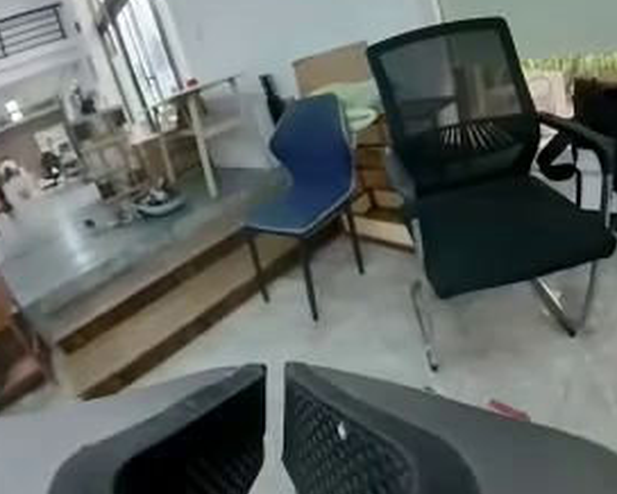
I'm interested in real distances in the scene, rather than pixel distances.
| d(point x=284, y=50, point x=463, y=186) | 5.2 ft |
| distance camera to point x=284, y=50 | 6.6 ft |
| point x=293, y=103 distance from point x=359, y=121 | 1.1 ft |
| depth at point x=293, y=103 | 4.8 ft |
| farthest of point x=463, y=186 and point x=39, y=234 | Point x=39, y=234 |
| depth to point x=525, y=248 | 2.5 ft |
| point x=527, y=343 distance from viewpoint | 3.3 ft |
